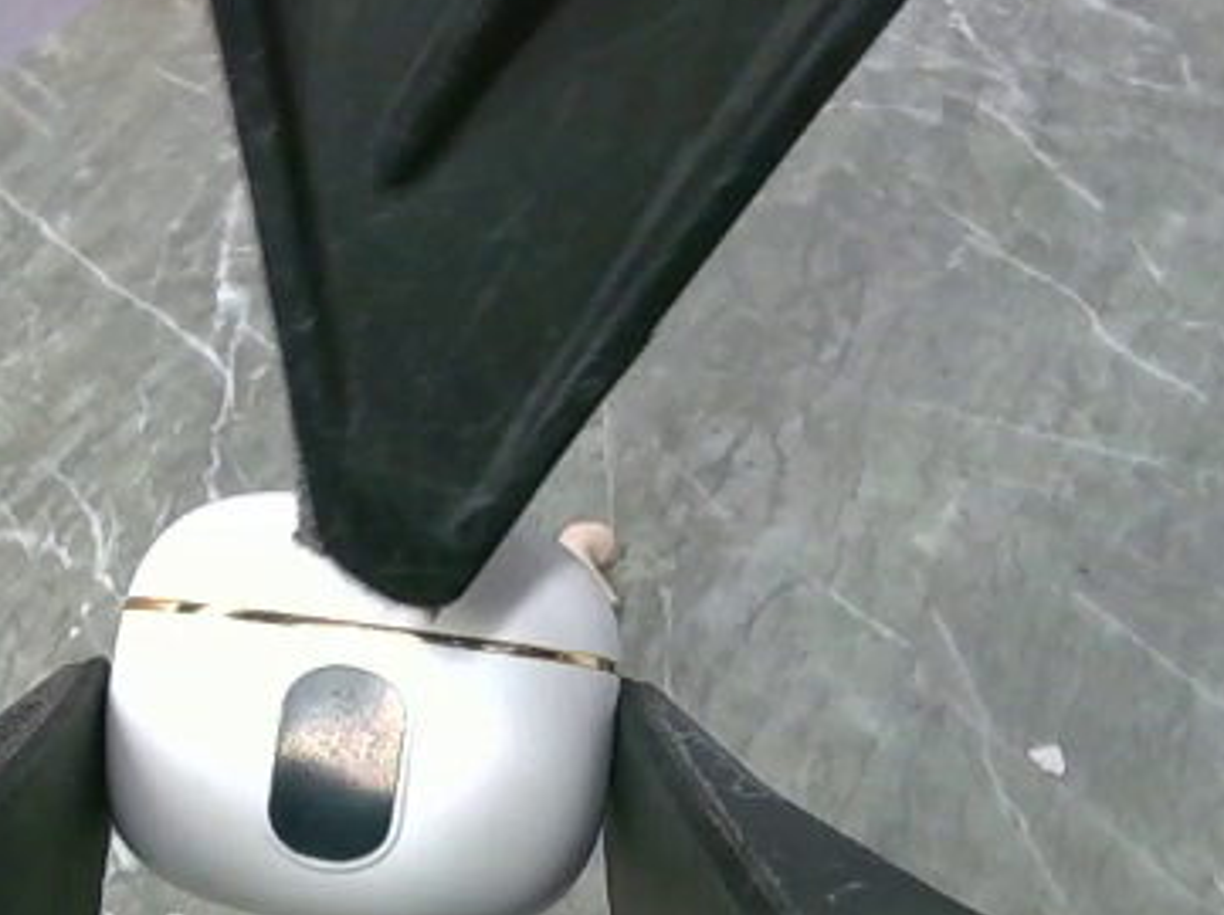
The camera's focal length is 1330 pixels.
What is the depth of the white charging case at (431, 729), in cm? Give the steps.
Actual span: about 5.0 cm
Edge pixels: (113, 681), (609, 757)
Apparent span = sqrt((609 - 113)^2 + (757 - 681)^2) = 502 px
Distance from the camera = focal length * actual span / apparent span = 1330 * 5.0 / 502 = 13.2 cm
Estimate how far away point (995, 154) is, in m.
0.523
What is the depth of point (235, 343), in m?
0.539
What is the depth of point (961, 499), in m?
0.416
